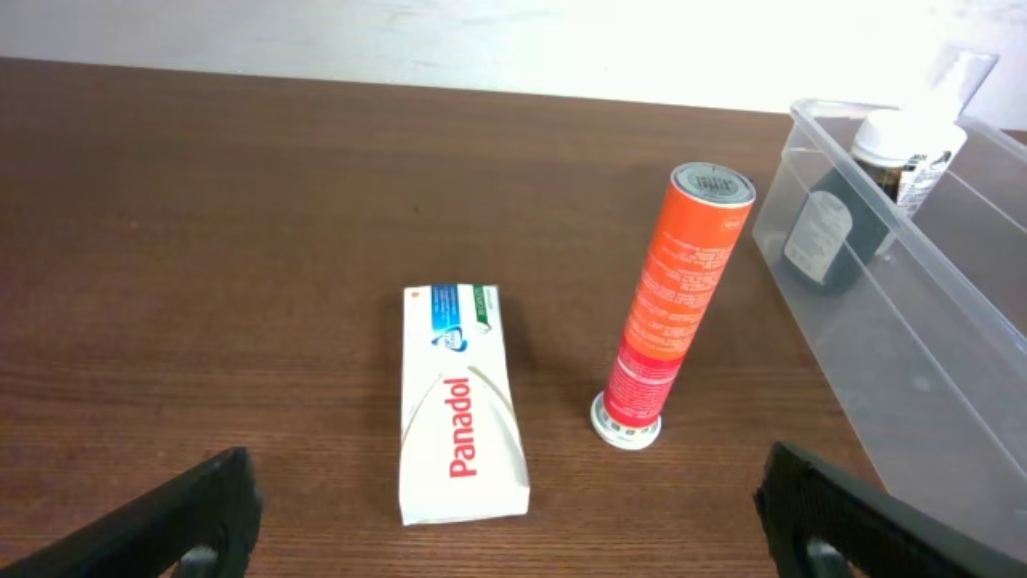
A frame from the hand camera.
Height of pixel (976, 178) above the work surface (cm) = 7
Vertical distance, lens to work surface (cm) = 22
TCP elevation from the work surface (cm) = 13
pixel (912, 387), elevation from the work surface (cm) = 4
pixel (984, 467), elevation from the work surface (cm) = 5
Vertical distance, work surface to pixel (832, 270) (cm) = 4
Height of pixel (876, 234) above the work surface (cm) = 8
